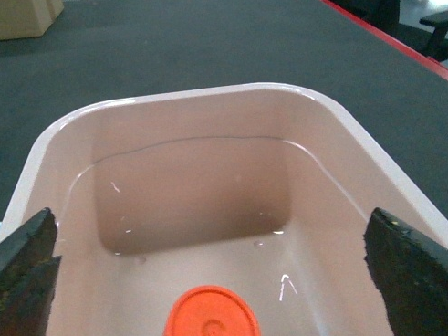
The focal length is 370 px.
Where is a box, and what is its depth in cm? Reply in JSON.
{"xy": [155, 188], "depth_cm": 34.2}
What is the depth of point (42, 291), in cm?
8.5
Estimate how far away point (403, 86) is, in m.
0.599
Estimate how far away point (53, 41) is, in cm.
90.0
